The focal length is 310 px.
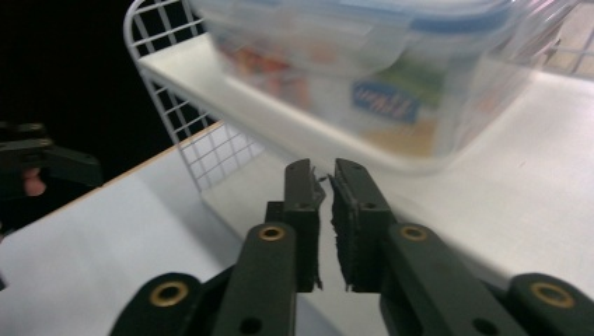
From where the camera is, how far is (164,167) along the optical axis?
1.616 feet

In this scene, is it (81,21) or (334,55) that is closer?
(334,55)

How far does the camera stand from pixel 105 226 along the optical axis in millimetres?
414

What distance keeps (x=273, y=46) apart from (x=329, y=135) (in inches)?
2.14

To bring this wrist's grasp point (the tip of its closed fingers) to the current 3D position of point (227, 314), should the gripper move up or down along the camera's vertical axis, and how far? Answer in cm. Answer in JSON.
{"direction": "down", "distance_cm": 1.7}

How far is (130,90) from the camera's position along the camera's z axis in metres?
0.992

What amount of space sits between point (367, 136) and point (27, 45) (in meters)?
1.026

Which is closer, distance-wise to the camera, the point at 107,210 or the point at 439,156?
the point at 439,156

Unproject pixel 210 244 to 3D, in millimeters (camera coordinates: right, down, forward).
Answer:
(-104, 93, 368)

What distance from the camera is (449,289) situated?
5.5 centimetres

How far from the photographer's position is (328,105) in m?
0.151

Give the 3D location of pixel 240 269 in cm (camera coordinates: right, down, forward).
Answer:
(-1.1, 2.0, 6.1)

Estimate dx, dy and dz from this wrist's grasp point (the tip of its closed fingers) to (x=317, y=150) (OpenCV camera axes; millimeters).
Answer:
(2, -15, 41)

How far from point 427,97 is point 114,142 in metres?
1.150

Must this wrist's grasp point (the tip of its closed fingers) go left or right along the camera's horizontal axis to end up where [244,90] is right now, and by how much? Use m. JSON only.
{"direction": "left", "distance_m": 0.045}

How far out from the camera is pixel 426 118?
0.119 meters

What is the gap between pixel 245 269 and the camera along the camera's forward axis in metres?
0.061

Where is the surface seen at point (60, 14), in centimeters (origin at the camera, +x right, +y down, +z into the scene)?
(-62.8, -40.8, 80.6)

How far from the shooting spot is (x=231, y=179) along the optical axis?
1.406ft

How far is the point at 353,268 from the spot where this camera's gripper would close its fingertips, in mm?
39

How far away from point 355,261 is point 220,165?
15.77 inches

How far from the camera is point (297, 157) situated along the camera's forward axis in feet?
0.509

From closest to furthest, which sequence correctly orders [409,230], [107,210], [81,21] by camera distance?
1. [409,230]
2. [107,210]
3. [81,21]

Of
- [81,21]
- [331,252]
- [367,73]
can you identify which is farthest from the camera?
[81,21]

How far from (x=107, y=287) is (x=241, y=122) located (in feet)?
0.951

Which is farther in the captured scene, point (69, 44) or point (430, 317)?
point (69, 44)

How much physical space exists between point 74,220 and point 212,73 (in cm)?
34.5
